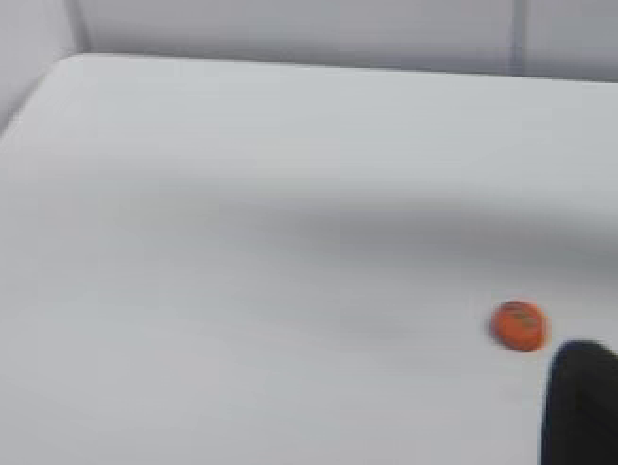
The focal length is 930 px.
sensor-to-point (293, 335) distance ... 21.3 inches.
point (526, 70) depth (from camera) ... 28.1 inches.
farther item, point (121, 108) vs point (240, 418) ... Point (121, 108).
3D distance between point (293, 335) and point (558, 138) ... 9.4 inches.
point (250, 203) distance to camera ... 24.5 inches.
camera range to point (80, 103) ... 28.4 inches.
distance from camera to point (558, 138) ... 25.4 inches.
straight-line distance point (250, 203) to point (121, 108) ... 6.2 inches.
